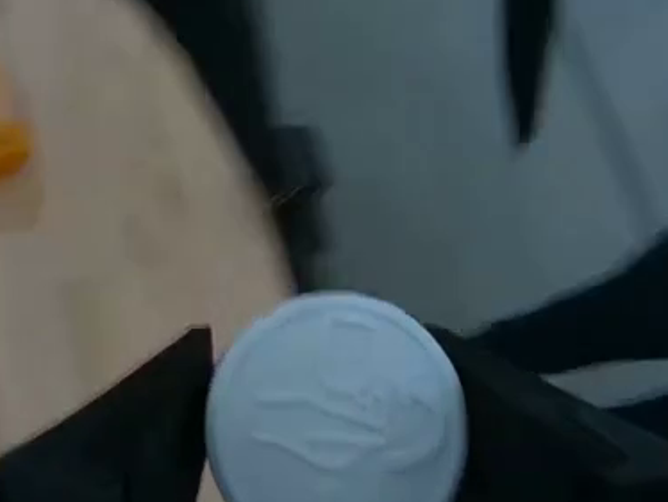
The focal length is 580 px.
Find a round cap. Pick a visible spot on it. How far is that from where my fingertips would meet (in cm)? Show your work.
Where the fingertips would meet: pixel (320, 356), depth ≈ 11.0 cm
Round cap: pixel (336, 426), depth ≈ 8.9 cm
Ahead = object depth - fingertip depth = 8.9 - 11.0 = -2.1 cm
Right of the fingertips ≈ 0.1 cm
Down from the fingertips ≈ 0.7 cm
Total distance = √(ahead² + right² + down²) = √((-2.1)² + 0.1² + 0.7²) = 2.2 cm
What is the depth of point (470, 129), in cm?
181.8
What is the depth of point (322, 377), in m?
0.091
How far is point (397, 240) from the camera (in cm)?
157.8
